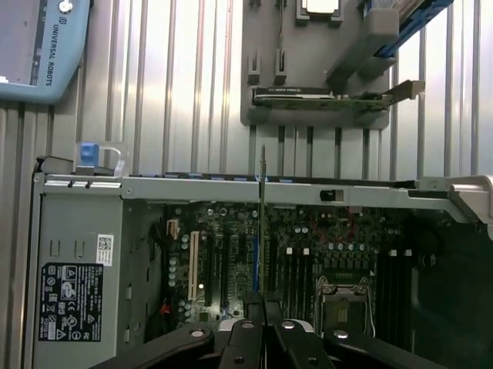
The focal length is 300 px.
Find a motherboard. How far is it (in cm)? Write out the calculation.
Position in the image: (322, 250)
Endpoints: (164, 267), (377, 269)
Size in the image = sqrt((377 - 164)**2 + (269 - 267)**2) = 213 px
True size ~ 28.1 cm
Distance = focal length * true size / size in the image = 300 * 28.1 / 213 = 39.6 cm
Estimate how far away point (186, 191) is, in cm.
24.7
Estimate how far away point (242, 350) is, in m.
0.082
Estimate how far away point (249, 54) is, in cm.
40.8
